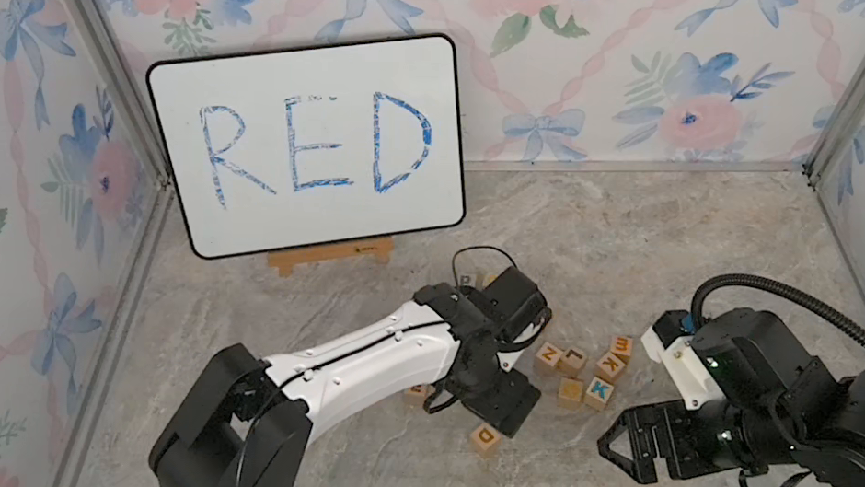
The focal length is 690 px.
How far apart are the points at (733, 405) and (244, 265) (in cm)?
78.4
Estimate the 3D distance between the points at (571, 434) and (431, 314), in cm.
40.0
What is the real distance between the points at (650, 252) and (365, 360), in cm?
70.3
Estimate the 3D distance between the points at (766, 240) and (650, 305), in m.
0.252
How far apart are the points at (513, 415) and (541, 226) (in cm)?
43.7
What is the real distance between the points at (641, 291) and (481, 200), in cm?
30.9
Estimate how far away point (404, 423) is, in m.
0.934
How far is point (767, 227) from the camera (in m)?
1.156
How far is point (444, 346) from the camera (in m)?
0.605
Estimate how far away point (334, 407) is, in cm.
51.0
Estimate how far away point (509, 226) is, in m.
1.156
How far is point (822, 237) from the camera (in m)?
1.144
